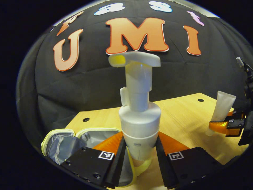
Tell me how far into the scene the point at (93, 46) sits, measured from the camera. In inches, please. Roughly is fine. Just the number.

16

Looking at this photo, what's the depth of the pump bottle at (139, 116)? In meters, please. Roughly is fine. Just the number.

0.08

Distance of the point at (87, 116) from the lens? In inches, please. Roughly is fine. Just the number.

23

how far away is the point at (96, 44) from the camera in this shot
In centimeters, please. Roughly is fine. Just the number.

41

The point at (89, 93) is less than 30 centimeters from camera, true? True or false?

False.

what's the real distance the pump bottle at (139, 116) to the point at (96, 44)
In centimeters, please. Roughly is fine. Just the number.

53

